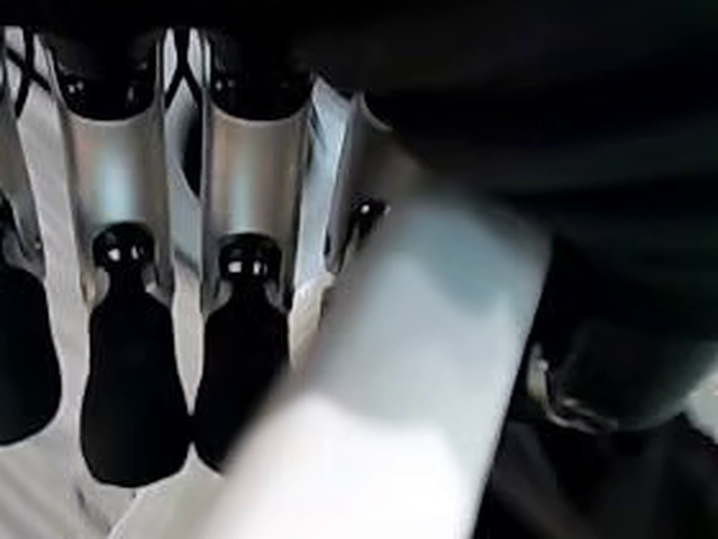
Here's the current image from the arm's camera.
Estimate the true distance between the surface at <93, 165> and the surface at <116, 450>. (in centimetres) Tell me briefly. ~4.0 cm
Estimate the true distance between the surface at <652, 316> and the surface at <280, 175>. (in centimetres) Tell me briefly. ~4.6 cm
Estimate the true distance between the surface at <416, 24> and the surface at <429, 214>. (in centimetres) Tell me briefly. ~1.8 cm
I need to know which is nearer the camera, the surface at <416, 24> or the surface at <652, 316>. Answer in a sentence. The surface at <416, 24> is the nearer one.
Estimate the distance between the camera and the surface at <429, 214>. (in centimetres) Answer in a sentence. It's 8.0 cm away.
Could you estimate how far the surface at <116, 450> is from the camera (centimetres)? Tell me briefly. Close to 10.4 cm.
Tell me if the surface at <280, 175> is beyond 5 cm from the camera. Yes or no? yes
